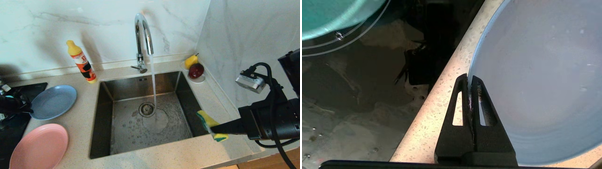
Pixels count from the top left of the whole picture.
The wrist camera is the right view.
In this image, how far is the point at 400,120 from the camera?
0.17 metres

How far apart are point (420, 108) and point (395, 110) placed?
2.7 centimetres

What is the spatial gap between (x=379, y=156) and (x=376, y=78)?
0.10 m

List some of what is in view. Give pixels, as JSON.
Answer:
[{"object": "teal bowl", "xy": [332, 16]}]

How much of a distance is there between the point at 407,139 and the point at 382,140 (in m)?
0.03

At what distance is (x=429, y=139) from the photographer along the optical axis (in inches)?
7.28

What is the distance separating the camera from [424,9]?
0.14m

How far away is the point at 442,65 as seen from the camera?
6.18 inches

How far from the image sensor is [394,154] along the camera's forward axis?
183mm

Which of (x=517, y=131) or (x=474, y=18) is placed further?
(x=517, y=131)

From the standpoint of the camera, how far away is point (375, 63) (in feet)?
0.48

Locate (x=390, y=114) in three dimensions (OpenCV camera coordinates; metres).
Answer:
(-0.065, 0.031, 0.164)

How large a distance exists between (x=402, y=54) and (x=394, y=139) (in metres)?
0.10

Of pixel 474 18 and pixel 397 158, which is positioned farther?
pixel 397 158

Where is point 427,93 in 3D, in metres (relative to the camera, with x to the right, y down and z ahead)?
(-0.025, 0.008, 0.164)

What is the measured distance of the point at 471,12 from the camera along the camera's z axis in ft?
0.47

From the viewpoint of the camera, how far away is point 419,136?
18.1 cm
